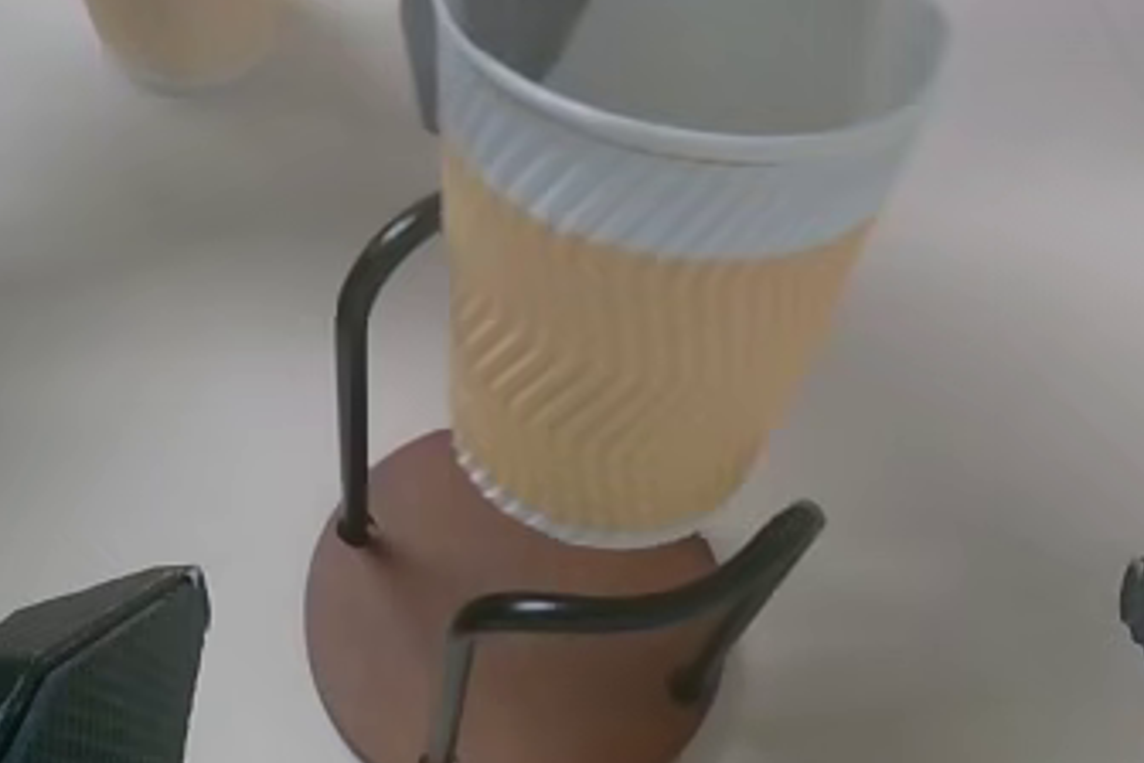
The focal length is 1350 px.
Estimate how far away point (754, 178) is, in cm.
16.6
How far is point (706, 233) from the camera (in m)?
0.173
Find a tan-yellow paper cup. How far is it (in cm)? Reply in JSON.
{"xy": [662, 202], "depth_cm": 17.0}
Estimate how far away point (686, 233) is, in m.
0.173
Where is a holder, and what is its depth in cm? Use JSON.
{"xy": [532, 604], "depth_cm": 24.6}
